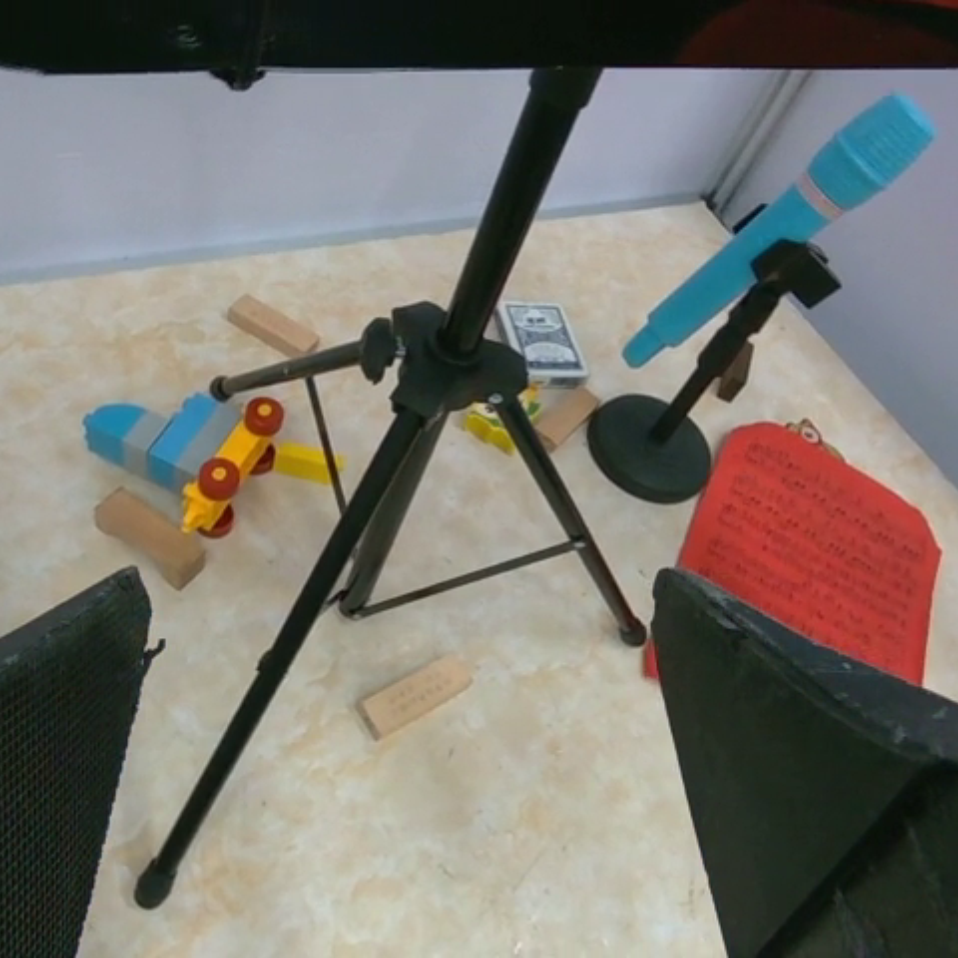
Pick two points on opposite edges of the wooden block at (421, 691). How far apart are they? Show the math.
Real size: about 7.4 cm
Opposite edges: (368, 722), (465, 667)
Apparent size = sqrt((465 - 368)^2 + (722 - 667)^2) = 112 px
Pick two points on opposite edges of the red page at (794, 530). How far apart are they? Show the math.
Real size: about 20.6 cm
Opposite edges: (709, 484), (929, 605)
Apparent size = sqrt((929 - 709)^2 + (605 - 484)^2) = 251 px
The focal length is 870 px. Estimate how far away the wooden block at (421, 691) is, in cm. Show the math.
Depth = focal length * real size / apparent size = 870 * 7.4 / 112 = 57.5 cm
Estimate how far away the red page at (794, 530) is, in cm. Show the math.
Depth = focal length * real size / apparent size = 870 * 20.6 / 251 = 71.4 cm
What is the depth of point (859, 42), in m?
0.233
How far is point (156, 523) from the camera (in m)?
0.570
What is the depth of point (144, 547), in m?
0.566
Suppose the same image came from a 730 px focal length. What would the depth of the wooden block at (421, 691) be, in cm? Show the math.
Depth = focal length * real size / apparent size = 730 * 7.4 / 112 = 48.2 cm
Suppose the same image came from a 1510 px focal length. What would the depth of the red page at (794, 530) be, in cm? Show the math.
Depth = focal length * real size / apparent size = 1510 * 20.6 / 251 = 123.9 cm
